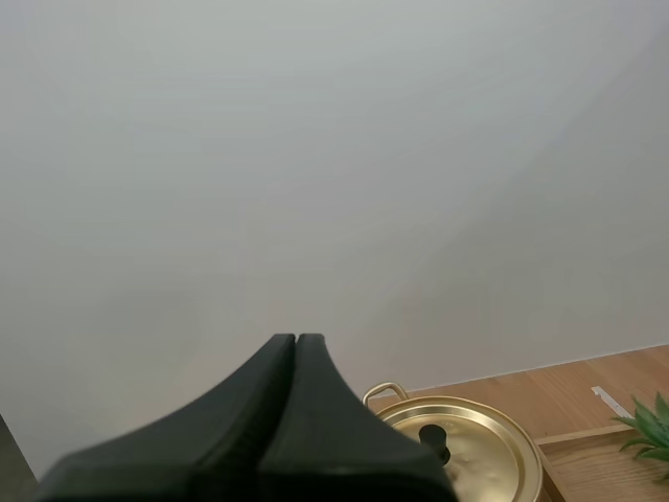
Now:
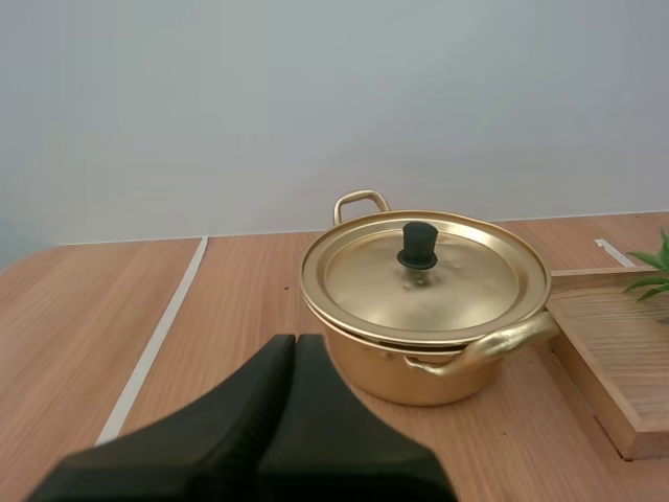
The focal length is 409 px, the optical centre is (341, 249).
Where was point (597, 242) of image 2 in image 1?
[594, 390]
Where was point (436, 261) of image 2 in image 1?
[449, 456]
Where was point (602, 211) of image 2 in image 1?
[595, 354]
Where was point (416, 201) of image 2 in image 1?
[430, 367]
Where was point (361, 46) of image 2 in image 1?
[367, 261]
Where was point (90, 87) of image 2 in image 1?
[162, 315]
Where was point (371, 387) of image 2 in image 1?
out of view
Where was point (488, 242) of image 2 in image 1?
[491, 425]
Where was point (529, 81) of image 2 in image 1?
[504, 265]
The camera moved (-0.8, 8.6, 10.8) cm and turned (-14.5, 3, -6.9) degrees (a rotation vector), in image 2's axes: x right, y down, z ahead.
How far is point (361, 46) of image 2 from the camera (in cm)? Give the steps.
In image 1: (367, 261)
Lens distortion: small
Corrected for the turn = (367, 261) rotated by (14.5, -3, 6.9) degrees = (351, 158)
Parallax in y = 158 - 46 = 112 px
Pixels from centre = 158 - 249 = -91 px
Depth = (focal length * move down - pixels from centre * move ahead) / parallax = (409 * 8.6 - (-91) * 10.8) / 112 = (3517.4 - (-982.8)) / 112 = 4500.2 / 112 = 40.2 cm
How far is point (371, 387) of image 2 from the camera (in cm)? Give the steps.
In image 1: out of view, so can't triangulate
Depth ≈ 26.5 cm
